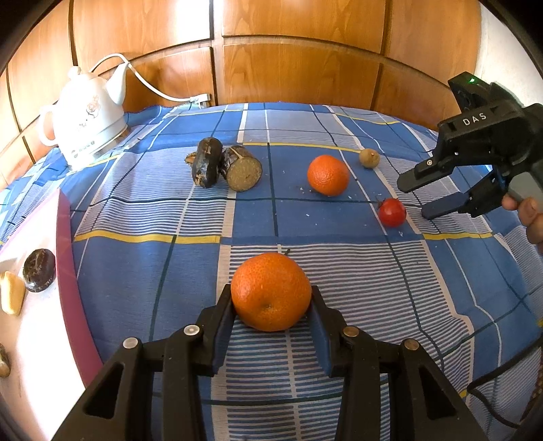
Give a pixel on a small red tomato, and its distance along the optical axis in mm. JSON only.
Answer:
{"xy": [392, 212], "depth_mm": 153}

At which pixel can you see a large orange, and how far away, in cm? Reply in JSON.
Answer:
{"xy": [270, 291], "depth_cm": 9.2}

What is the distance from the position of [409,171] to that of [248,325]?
6.71 inches

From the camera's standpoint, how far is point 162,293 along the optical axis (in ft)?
0.382

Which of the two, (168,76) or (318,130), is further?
(168,76)

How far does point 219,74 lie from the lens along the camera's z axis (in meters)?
0.343

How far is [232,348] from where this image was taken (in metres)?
0.099

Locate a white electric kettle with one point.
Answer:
(85, 118)

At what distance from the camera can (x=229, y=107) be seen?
1.171ft

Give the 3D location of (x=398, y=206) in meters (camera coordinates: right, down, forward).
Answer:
(0.109, -0.026, 0.152)

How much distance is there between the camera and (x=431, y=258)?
143 mm

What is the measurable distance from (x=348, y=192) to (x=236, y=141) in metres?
0.158

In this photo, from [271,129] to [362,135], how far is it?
0.151 meters

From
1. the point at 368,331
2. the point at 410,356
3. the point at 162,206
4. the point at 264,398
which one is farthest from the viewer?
the point at 162,206

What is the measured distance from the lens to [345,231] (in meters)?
0.160

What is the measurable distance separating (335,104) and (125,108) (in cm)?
52.3

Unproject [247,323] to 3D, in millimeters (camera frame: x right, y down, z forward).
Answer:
(-11, 44, 98)

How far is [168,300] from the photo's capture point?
114mm

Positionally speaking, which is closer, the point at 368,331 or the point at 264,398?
the point at 264,398

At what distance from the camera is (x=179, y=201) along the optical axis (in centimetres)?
17.4
